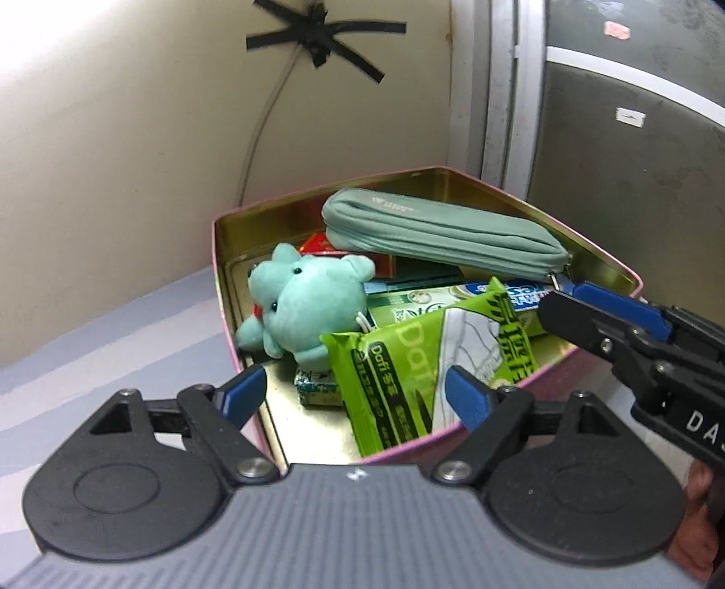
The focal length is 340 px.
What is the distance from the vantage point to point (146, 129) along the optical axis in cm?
26.4

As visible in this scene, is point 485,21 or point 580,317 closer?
point 580,317

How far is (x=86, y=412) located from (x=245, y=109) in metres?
0.340

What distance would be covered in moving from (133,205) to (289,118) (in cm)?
20.2

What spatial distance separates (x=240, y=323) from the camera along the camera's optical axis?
284 millimetres

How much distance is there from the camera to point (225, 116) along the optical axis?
1.014 feet

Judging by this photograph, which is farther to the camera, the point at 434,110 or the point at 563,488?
the point at 434,110

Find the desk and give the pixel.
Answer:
[113, 326]

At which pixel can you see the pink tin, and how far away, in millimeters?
(560, 377), 170 millimeters

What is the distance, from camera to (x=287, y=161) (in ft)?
1.253

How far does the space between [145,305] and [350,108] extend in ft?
1.133

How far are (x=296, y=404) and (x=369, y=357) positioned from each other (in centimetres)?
7.6

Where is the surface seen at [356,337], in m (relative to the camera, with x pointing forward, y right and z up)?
(0.184, 0.001, -0.024)

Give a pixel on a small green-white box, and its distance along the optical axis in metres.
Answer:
[317,390], 0.208 metres

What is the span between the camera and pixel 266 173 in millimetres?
374

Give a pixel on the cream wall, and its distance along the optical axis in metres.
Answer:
(136, 136), 0.261 metres

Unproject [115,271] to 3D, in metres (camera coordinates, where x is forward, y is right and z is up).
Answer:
(0.312, -0.270, 0.025)

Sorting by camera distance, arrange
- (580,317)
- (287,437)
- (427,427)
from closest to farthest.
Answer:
(580,317) < (427,427) < (287,437)

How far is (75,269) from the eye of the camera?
0.911 feet

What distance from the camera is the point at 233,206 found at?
1.212 ft

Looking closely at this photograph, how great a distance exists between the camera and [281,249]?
24.4 cm
